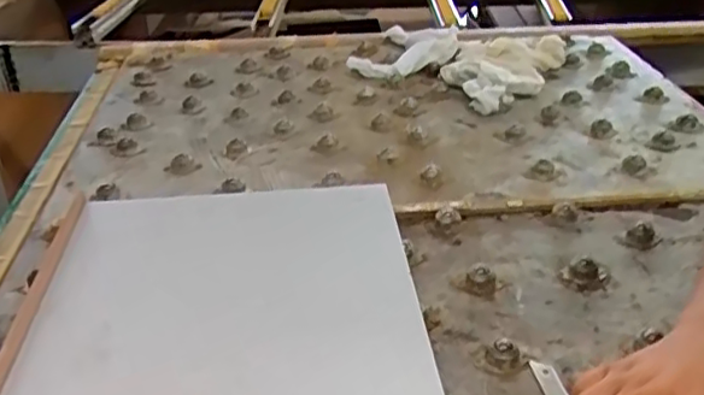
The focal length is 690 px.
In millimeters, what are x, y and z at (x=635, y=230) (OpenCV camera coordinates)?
(282, 33, 689)

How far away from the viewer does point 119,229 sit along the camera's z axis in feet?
2.185

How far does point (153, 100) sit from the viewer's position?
101.6 cm

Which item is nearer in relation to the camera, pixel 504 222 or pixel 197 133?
pixel 504 222

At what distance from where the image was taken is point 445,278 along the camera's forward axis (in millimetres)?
649

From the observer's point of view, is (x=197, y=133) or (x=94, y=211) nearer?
(x=94, y=211)

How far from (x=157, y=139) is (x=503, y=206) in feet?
1.493

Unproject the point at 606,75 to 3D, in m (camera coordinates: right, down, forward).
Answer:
(0.380, -0.183, 1.035)

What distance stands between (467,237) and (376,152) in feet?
0.647

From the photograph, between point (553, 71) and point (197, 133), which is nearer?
point (197, 133)

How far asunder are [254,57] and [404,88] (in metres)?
0.255

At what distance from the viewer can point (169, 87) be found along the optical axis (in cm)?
104.2

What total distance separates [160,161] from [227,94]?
196 millimetres

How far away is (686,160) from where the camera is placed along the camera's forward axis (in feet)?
2.715

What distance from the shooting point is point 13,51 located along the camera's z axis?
51.79 inches

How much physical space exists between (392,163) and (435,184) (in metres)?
0.065

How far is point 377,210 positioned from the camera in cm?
67.1

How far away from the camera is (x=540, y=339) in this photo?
1.895 feet

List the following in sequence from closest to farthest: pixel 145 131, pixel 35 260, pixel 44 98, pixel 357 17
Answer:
pixel 35 260
pixel 145 131
pixel 44 98
pixel 357 17

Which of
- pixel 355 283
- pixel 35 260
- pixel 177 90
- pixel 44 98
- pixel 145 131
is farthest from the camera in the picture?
pixel 44 98

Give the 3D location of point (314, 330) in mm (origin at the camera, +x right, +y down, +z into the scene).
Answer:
(-28, 100, 520)

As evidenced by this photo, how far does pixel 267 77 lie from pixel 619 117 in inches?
19.89

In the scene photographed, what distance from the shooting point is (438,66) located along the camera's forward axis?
105.0cm
